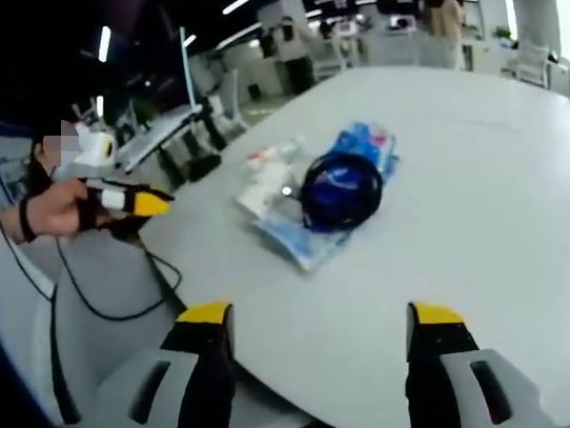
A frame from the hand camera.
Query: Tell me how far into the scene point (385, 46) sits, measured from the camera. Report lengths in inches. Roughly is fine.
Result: 78 in
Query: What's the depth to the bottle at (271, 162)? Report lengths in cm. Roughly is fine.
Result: 32 cm
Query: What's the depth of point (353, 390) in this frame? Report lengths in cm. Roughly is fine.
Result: 14 cm
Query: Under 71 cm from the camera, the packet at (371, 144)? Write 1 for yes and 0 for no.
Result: 1
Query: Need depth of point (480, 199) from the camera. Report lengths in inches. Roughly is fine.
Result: 8 in
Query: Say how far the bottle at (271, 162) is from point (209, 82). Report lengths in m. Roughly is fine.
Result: 4.90 m
